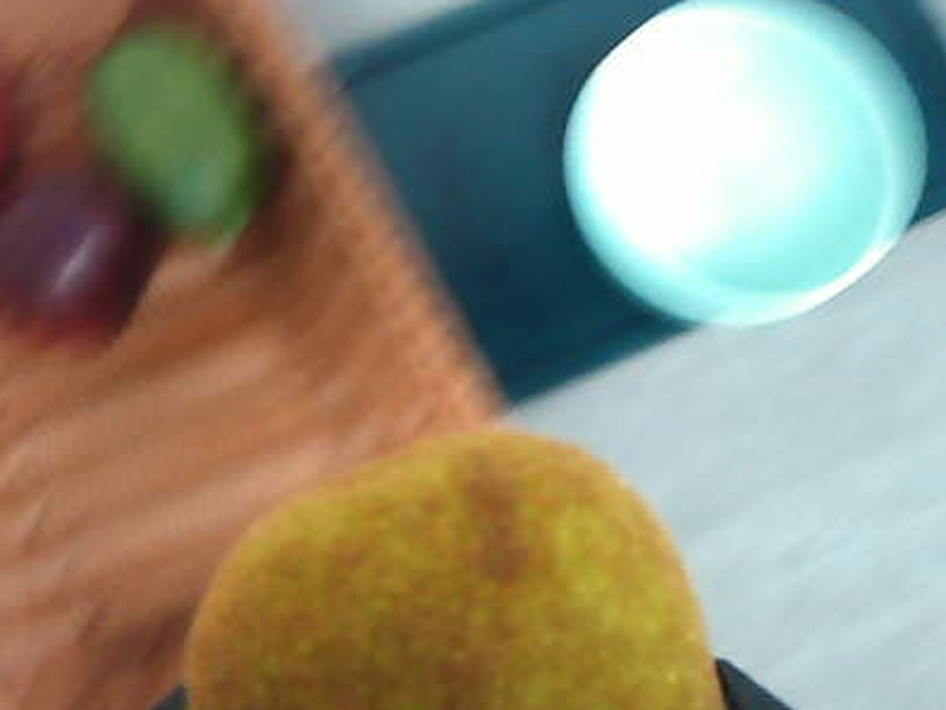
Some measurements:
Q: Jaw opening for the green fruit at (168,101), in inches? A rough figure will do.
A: I'd estimate 3 inches.
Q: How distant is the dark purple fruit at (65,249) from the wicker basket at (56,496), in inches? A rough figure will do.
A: My estimate is 4 inches.
